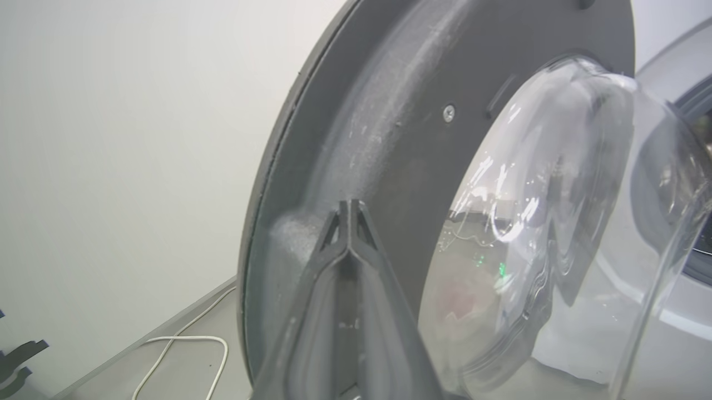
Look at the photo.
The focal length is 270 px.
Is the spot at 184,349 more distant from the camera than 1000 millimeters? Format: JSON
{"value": false}
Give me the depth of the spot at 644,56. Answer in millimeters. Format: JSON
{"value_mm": 325}
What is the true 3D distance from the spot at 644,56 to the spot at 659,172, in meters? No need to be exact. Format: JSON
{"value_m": 0.16}
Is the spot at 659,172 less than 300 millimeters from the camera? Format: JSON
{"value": false}
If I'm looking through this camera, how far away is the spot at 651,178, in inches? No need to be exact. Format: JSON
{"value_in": 15}
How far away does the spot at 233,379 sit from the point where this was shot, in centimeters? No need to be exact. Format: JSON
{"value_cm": 65}
